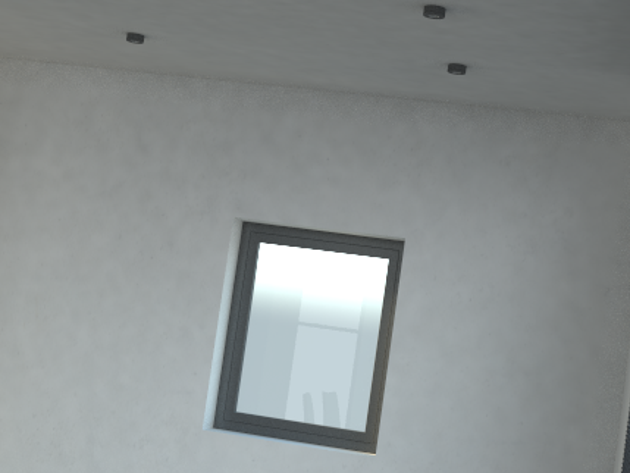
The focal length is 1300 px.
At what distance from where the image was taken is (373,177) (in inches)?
260

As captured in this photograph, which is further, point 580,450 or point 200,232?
point 200,232

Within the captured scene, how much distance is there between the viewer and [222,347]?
22.4 ft

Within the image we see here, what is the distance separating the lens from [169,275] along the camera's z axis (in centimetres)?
675

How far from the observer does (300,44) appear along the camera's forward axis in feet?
18.6

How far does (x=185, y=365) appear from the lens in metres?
6.68

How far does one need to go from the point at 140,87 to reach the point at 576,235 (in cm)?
239

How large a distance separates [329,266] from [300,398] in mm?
704

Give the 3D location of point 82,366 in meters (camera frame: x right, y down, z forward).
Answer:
(-1.21, 0.68, 6.79)

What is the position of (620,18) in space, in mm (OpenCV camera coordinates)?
(1063, -759, 4543)

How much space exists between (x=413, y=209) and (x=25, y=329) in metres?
2.14

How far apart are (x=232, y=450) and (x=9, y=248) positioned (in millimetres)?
1619

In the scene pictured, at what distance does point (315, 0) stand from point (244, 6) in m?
0.37

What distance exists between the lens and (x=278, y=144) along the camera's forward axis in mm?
6704

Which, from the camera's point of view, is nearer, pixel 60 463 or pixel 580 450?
pixel 580 450

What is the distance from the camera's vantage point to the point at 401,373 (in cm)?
646

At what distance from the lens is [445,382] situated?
6.42 metres

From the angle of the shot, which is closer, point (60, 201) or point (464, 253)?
point (464, 253)

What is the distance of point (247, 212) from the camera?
22.0 ft

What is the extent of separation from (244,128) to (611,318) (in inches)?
82.1

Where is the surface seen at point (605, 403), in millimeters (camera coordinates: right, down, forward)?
(1397, 801, 6257)
